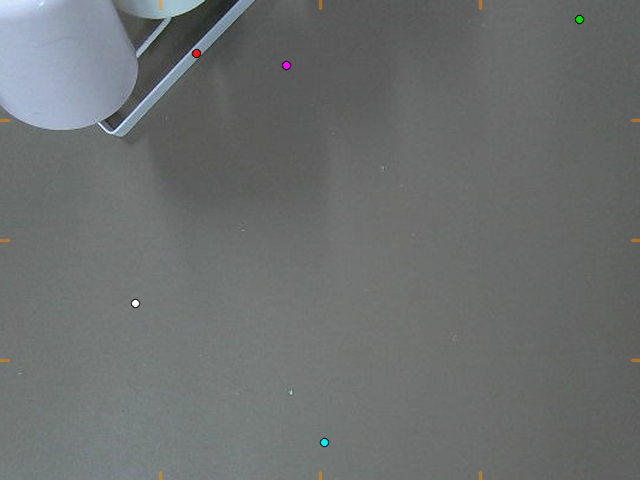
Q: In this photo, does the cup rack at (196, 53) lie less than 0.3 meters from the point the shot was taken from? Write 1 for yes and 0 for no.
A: 0
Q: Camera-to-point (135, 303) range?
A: around 0.392 meters
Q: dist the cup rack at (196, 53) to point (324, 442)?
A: around 0.276 meters
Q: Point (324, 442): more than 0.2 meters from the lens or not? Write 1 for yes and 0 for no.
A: 1
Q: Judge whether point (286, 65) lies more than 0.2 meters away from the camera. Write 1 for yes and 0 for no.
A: 1
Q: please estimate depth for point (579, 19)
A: around 0.356 meters
